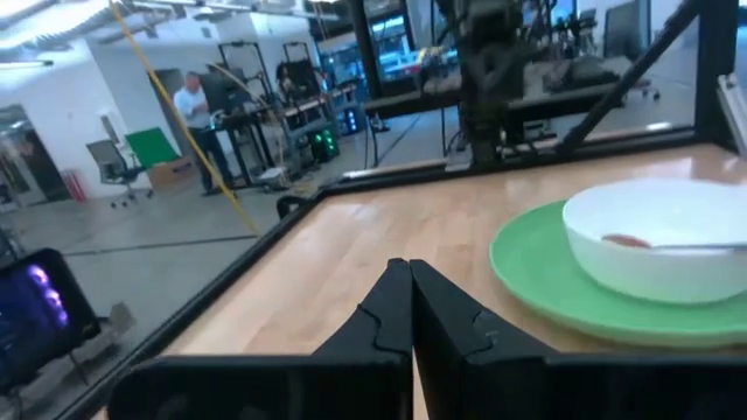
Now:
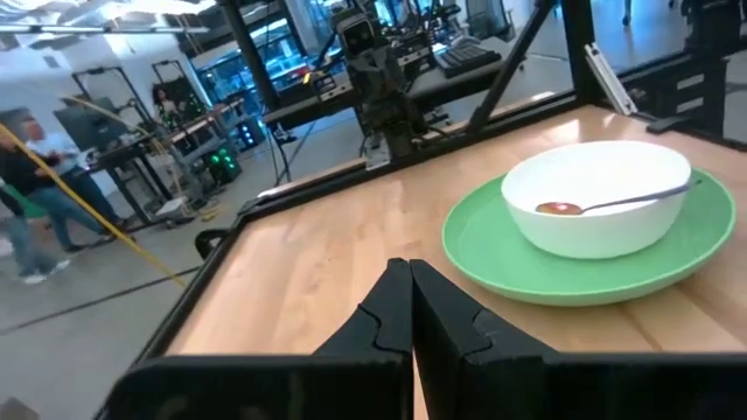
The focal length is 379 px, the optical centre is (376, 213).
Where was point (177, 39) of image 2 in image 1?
[310, 23]
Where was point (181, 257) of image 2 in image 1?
[268, 219]
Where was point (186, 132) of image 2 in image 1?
[298, 109]
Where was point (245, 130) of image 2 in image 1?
[351, 116]
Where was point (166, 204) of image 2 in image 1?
[267, 171]
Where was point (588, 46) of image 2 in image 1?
[723, 77]
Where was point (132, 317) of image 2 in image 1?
[219, 263]
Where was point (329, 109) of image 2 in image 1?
[427, 105]
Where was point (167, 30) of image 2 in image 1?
[302, 15]
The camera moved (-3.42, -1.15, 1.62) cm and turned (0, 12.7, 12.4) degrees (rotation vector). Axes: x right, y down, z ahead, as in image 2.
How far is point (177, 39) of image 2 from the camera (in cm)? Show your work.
Match in image 1: (310, 23)
Lens distortion: small
Without the rotation = (310, 23) rotated by (0, -12.7, -12.4) degrees = (175, 37)
Parallax in x = 175 - 177 = -2 px, too small to triangulate
Depth by eye ~ 471.0 cm
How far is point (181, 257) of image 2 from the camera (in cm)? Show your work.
Match in image 1: (268, 219)
Lens distortion: small
Without the rotation = (268, 219) rotated by (0, -12.7, -12.4) degrees = (174, 254)
Parallax in x = 174 - 181 = -7 px, too small to triangulate
Depth by eye ~ 324.8 cm
